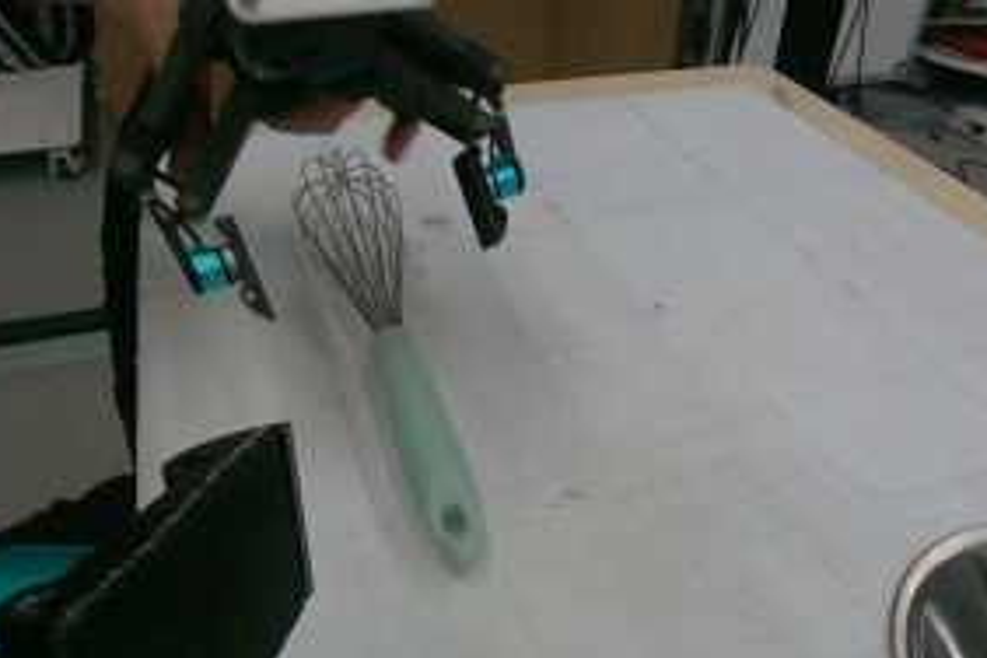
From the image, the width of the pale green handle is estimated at 0.024m.
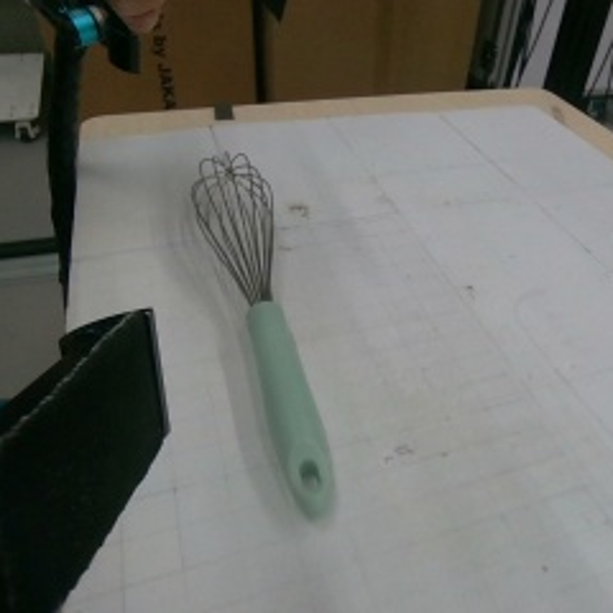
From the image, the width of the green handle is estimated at 0.024m.
